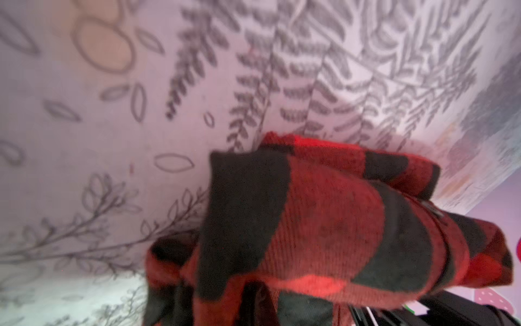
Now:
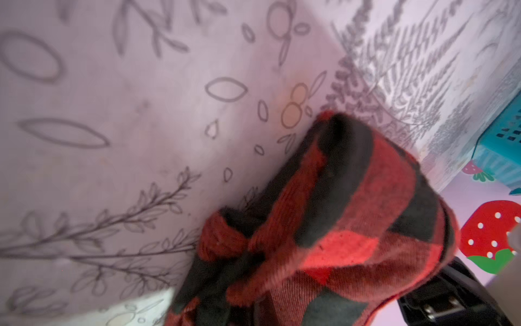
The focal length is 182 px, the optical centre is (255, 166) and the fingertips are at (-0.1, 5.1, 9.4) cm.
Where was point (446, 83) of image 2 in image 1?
[478, 16]
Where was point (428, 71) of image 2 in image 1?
out of view
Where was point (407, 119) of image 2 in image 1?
[407, 78]
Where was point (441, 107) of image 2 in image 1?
[475, 61]
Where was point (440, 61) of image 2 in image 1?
out of view
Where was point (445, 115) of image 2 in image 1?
[487, 75]
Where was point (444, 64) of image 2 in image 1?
out of view
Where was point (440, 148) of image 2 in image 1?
[484, 129]
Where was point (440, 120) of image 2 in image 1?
[477, 83]
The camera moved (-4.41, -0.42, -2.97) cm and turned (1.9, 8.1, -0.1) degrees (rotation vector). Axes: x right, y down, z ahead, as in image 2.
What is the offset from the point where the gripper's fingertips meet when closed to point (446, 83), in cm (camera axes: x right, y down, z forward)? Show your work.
Match in image 1: (478, 16)
Lens distortion: small
With the camera's turn undone = (478, 16) rotated by (-1.9, -8.1, 0.1) degrees = (419, 46)
Parallax in y = 46 − 83 = -37 px
Pixels from centre = 46 − 166 = -120 px
Depth = (focal length × move down − pixels from centre × move ahead) ÷ parallax = (182 × (-0.42) − (-120) × (-2.97)) ÷ (-37) = (-76.44 − 356.4) ÷ (-37) = -432.84 ÷ (-37) = 11.7 cm
Right of the camera ≈ 12.3 cm
Down from the camera ≈ -5.0 cm
Offset = (right, down, depth) − fingertips = (12.3, -5.0, 11.7) − (-0.1, 5.1, 9.4) = (12.4, -10.1, 2.3) cm
Would the fingertips close on that exact spot? no
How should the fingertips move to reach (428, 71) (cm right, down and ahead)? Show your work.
Match in image 1: out of view, so can't triangulate
Depth ≈ 9.5 cm
Right of the camera ≈ 9.0 cm
Down from the camera ≈ -4.7 cm
Offset = (right, down, depth) − fingertips = (9.0, -4.7, 9.5) − (-0.1, 5.1, 9.4) = (9.1, -9.8, 0.1) cm
Would the fingertips close on that exact spot? no
